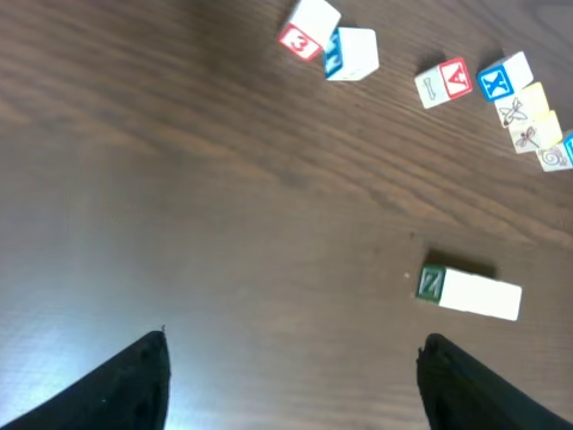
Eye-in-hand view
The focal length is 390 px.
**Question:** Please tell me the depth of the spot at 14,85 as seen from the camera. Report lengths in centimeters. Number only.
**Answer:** 23.1

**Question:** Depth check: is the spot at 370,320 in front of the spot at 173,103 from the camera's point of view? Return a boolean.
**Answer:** false

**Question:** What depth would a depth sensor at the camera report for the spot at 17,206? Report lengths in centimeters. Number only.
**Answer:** 23.0

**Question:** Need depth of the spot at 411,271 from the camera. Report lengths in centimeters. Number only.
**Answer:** 33.1

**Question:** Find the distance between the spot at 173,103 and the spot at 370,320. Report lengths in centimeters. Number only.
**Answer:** 22.4

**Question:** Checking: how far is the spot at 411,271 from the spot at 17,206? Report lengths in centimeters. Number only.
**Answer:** 29.0

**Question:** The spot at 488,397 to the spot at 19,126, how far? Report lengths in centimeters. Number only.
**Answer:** 26.8

